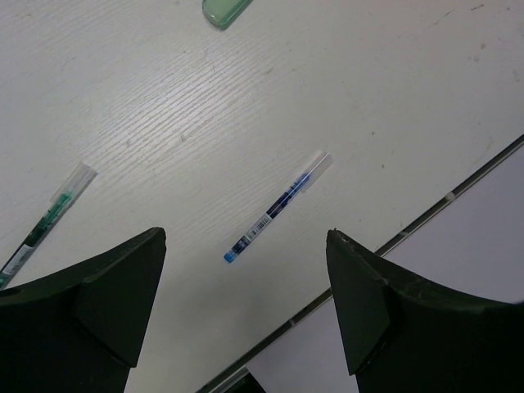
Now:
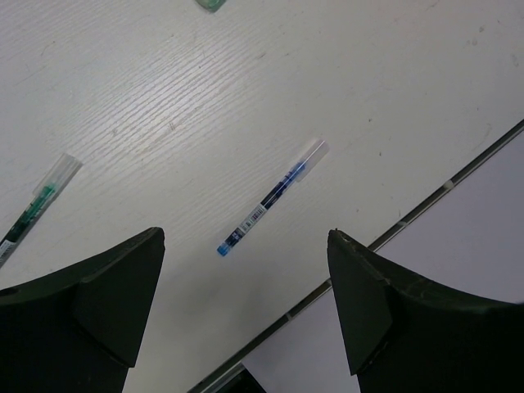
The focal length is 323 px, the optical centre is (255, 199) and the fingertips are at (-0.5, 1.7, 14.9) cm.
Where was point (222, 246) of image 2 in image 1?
[228, 253]
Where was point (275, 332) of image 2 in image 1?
[279, 338]
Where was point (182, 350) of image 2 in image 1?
[187, 354]
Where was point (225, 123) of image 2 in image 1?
[233, 135]
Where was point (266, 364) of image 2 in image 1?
[270, 368]
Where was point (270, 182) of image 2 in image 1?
[275, 192]
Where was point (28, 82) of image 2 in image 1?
[48, 96]
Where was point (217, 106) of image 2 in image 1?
[225, 119]
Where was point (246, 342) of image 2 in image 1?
[250, 347]
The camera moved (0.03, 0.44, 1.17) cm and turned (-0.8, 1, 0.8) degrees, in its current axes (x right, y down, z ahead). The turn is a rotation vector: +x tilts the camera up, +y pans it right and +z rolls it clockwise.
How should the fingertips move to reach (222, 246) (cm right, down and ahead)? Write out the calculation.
Same point in image 1: (228, 253)
Lens distortion: small
Without the rotation = (228, 253) rotated by (0.8, -1, -0.8) degrees = (223, 249)
Shift in y = 249 - 246 = 3 px, too small to triangulate
Depth by eye: about 29.4 cm
Right of the camera = (x - centre x) * depth / focal length = (222 - 255) * 29.4 / 323 = -3.0 cm
Down from the camera = (y - centre y) * depth / focal length = (246 - 199) * 29.4 / 323 = 4.3 cm
From the fingertips = (right, down, depth) - fingertips = (-3.0, 4.3, 29.4) - (-0.5, 1.7, 14.9) = (-2.5, 2.6, 14.5) cm
Between the fingers? no
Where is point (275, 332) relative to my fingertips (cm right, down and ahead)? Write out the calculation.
Same point in image 1: (279, 338)
Lens distortion: small
Without the rotation = (279, 338) rotated by (0.8, -1, -0.8) degrees = (275, 332)
Shift in x = 275 - 275 = 0 px, too small to triangulate
Depth by eye: about 30.9 cm
Right of the camera = (x - centre x) * depth / focal length = (275 - 255) * 30.9 / 323 = 1.9 cm
Down from the camera = (y - centre y) * depth / focal length = (332 - 199) * 30.9 / 323 = 12.7 cm
From the fingertips = (right, down, depth) - fingertips = (1.9, 12.7, 30.9) - (-0.5, 1.7, 14.9) = (2.4, 11.0, 16.0) cm
Between the fingers? no
